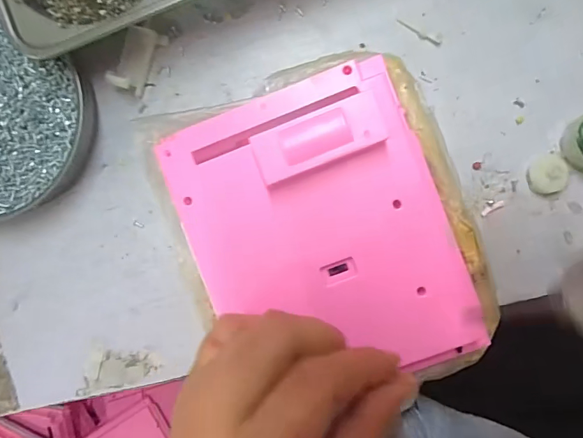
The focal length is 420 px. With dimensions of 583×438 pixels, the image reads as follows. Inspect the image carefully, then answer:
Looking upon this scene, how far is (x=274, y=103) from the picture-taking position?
0.21m

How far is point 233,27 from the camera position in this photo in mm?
263

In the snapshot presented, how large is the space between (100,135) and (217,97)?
0.08 metres

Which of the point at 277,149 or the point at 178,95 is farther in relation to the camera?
the point at 178,95

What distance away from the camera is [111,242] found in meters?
0.27

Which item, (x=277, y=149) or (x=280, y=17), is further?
(x=280, y=17)

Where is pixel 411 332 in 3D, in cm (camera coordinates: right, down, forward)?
(5.8, 5.5, 20.4)

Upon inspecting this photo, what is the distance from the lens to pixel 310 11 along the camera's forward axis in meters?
0.26

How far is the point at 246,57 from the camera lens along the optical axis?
26.4cm

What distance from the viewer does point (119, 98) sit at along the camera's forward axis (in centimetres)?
26.8

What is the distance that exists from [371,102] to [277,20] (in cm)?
11.0

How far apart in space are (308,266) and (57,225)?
0.564 feet

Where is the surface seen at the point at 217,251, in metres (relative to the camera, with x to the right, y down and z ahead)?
(-0.038, 0.016, 0.212)

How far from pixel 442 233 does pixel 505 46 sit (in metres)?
0.13

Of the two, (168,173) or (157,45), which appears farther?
(157,45)

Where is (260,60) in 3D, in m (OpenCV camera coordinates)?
(-0.020, -0.100, 0.264)

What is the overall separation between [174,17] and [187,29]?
1.0cm

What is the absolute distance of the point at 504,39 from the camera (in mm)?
258

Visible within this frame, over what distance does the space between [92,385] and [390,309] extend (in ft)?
0.68

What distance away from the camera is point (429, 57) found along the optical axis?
0.26 m

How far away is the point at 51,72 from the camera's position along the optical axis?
9.74 inches
